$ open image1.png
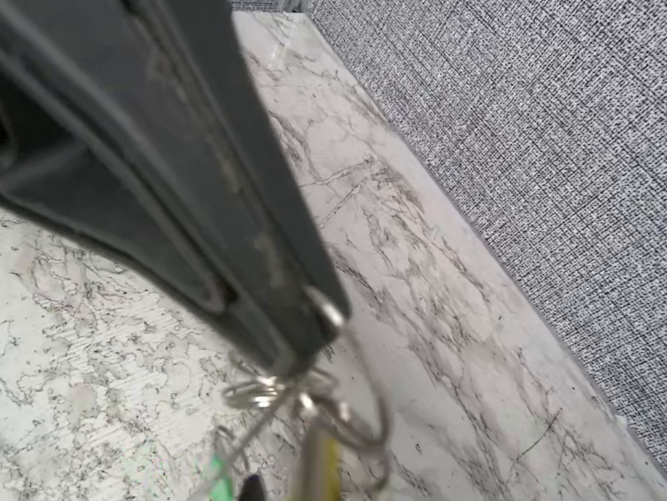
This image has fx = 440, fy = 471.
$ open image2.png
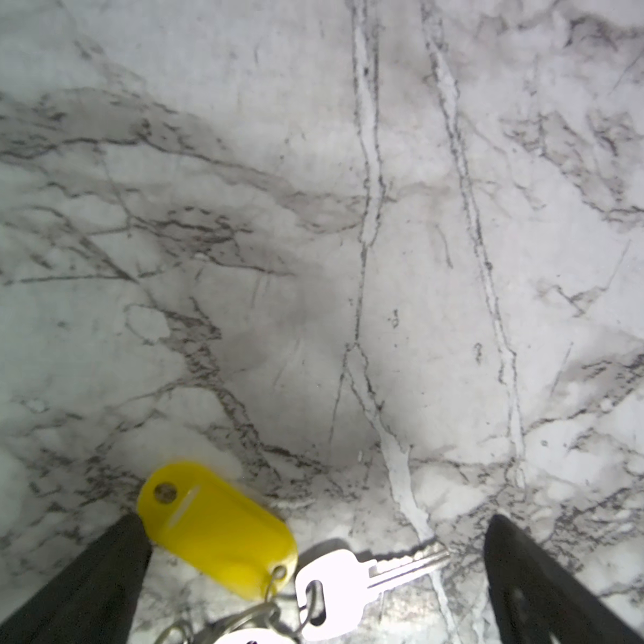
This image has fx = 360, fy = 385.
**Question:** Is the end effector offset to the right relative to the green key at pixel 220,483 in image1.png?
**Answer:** yes

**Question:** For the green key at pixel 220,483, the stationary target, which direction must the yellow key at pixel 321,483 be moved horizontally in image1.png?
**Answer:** left

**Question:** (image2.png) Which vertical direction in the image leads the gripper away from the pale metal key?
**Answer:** up

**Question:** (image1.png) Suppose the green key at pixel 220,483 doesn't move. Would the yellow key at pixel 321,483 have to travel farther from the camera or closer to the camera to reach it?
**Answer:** farther

